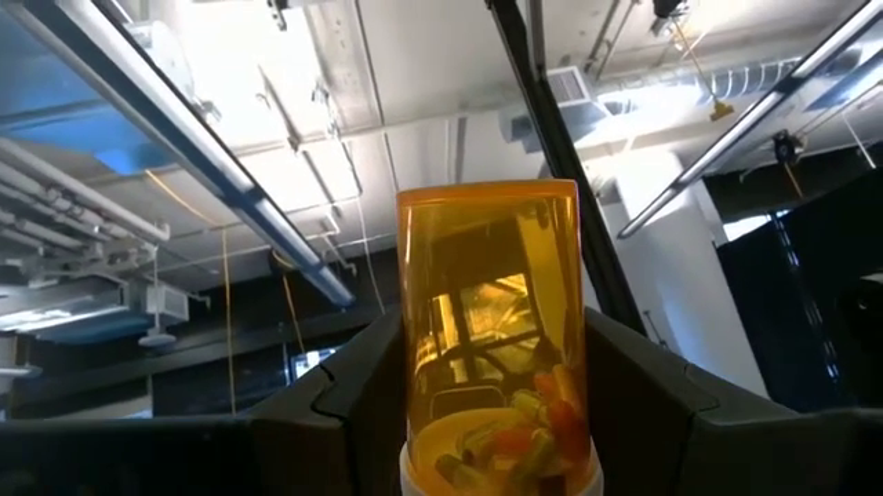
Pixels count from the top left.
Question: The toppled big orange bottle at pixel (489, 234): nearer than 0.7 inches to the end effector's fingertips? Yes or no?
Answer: No

